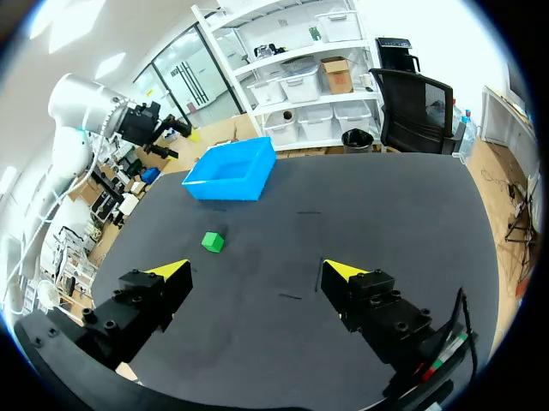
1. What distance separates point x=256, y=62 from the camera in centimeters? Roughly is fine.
107cm
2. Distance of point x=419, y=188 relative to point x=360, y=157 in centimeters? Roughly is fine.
17cm
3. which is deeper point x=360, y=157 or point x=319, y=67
Point x=319, y=67
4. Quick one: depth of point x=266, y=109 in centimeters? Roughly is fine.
139cm
